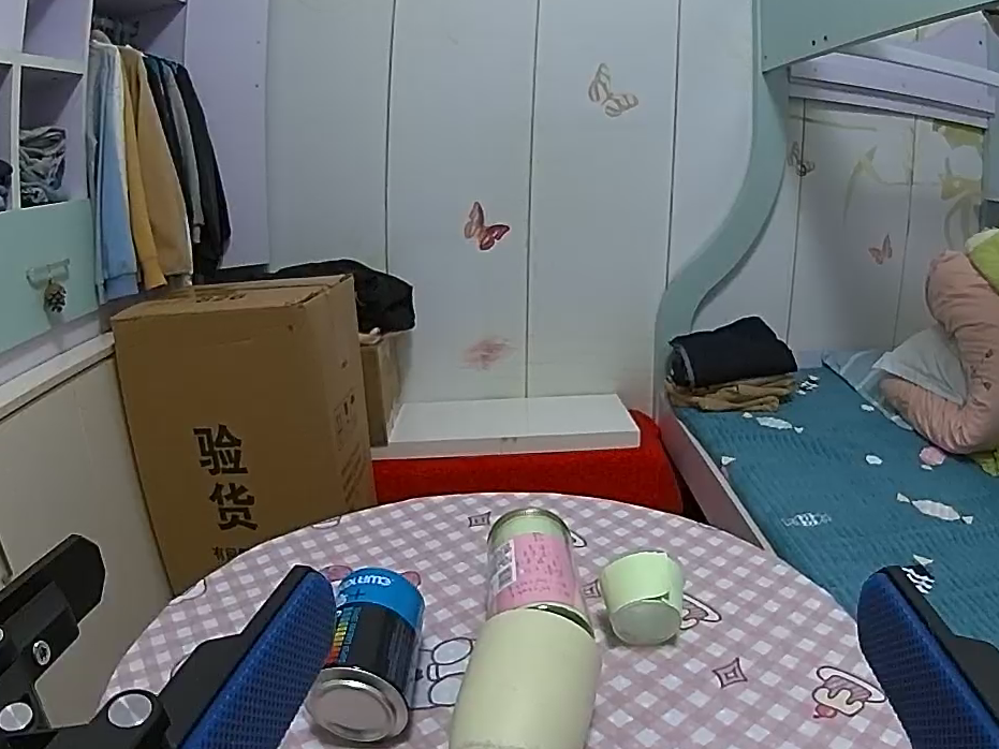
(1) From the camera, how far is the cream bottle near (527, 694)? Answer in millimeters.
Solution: 321 millimeters
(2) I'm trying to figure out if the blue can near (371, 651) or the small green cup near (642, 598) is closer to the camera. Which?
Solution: the blue can
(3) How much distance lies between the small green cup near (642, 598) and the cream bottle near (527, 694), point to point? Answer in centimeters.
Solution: 13.5 centimeters
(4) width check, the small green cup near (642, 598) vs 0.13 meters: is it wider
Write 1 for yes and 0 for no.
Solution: 0
